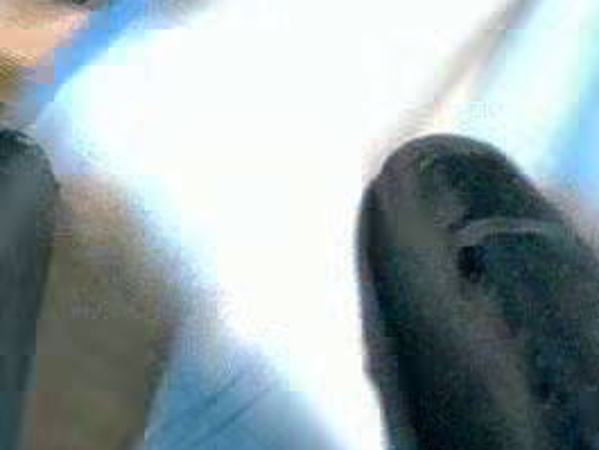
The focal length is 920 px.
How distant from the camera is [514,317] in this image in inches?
2.79

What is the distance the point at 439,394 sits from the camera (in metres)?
0.08

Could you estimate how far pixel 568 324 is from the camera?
0.07 meters

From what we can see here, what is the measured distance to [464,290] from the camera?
7.6 cm

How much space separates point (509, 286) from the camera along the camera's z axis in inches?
2.87

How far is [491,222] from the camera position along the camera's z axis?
3.13 inches

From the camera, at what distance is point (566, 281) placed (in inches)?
2.86

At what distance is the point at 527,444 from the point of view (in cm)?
6.7

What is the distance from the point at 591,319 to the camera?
70 millimetres
